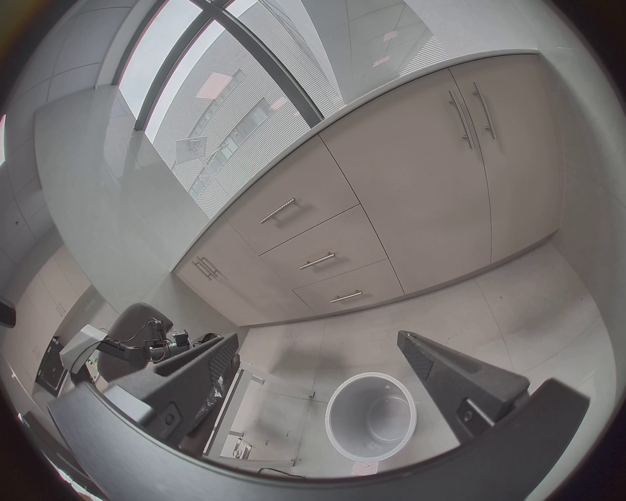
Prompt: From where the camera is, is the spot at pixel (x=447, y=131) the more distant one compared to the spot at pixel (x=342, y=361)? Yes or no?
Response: no

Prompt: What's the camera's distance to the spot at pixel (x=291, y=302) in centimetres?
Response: Somewhere near 84.4 centimeters.

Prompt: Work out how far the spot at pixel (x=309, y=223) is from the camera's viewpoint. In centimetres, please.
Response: Estimated at 54.0 centimeters.

